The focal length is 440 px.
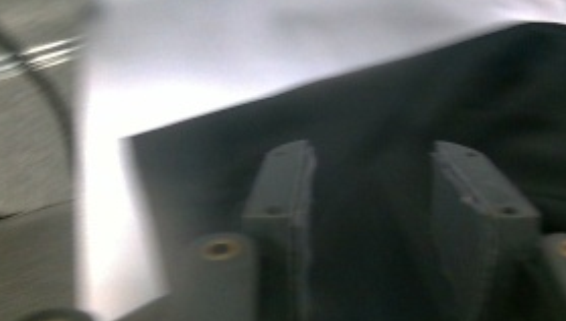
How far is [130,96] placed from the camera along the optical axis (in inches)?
8.14

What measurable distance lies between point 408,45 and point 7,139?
48.75 inches

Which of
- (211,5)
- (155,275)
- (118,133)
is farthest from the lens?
(211,5)

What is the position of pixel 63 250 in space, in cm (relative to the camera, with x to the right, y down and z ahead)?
(-11.9, 4.9, 25.7)

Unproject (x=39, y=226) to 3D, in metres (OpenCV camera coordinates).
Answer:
(-0.137, 0.037, 0.268)

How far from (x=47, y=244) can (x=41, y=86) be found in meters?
1.169

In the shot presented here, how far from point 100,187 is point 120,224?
20 mm

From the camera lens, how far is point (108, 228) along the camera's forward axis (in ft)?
0.560

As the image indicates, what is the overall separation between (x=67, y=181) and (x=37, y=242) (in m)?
0.914

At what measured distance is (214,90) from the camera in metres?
0.204

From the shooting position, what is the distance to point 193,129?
0.185m

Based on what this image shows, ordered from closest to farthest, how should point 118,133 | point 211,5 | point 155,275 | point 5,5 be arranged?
point 155,275, point 118,133, point 211,5, point 5,5

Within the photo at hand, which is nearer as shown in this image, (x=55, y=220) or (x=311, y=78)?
(x=311, y=78)

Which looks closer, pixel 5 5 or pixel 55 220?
pixel 55 220

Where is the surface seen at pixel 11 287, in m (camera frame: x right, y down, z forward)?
(-0.142, 0.067, 0.251)

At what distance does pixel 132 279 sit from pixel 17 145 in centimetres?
118.9

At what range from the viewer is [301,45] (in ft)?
0.705

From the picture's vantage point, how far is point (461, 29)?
0.693 ft

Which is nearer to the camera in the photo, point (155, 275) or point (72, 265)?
point (155, 275)

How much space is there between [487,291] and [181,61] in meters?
0.181

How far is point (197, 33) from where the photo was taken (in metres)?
0.226

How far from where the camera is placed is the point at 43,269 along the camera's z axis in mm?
253

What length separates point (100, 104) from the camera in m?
0.206
